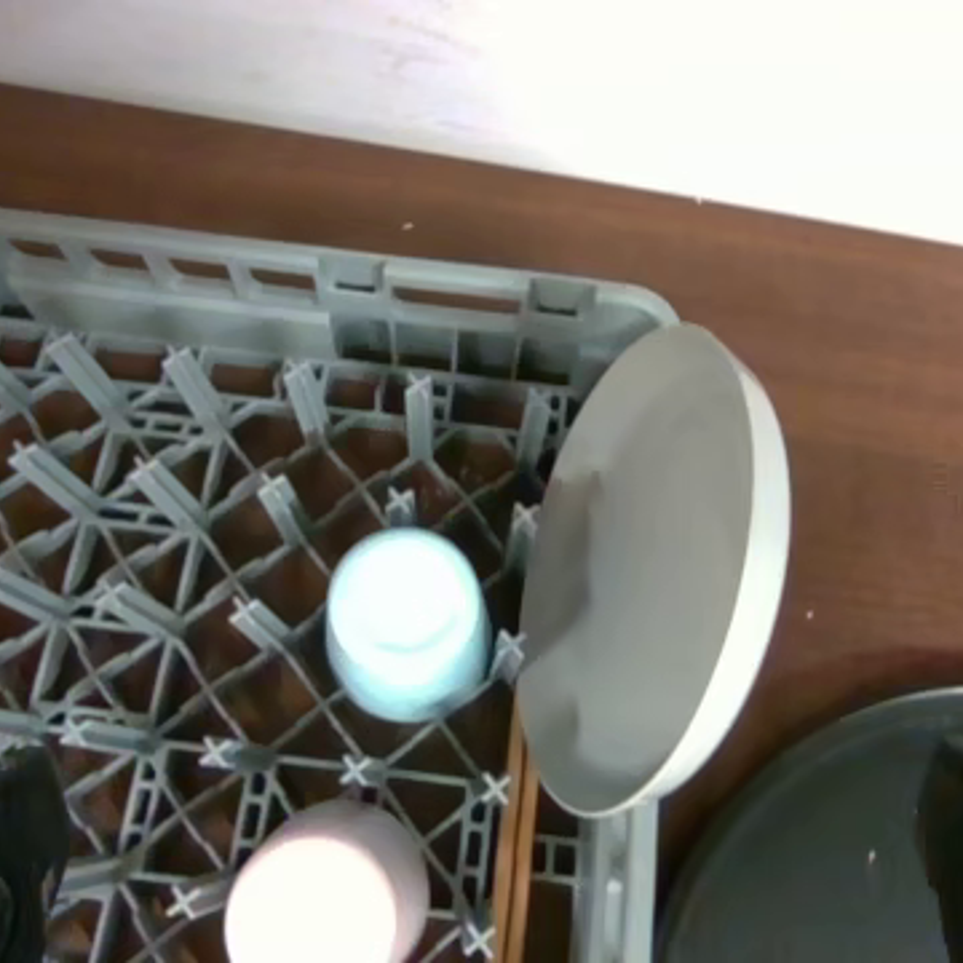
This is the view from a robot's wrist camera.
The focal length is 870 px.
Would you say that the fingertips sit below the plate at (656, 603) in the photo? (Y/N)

Y.

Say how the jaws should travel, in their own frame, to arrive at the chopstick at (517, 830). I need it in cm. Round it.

right by 1, then down by 23, then forward by 21

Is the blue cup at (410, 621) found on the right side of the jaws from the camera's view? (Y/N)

N.

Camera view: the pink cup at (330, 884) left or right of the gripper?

left

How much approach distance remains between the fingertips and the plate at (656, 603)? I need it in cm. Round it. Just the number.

21

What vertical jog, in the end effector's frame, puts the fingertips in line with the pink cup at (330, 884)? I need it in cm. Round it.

down by 18

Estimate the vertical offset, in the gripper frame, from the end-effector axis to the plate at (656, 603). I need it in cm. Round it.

down by 12

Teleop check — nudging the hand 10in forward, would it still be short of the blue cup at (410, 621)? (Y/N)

N.

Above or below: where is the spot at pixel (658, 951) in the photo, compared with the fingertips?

Below.

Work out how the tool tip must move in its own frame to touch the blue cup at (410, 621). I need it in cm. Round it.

left by 3, then down by 12, then forward by 20

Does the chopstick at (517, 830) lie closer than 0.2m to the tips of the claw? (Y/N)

N.

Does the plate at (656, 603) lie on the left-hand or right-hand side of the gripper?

right

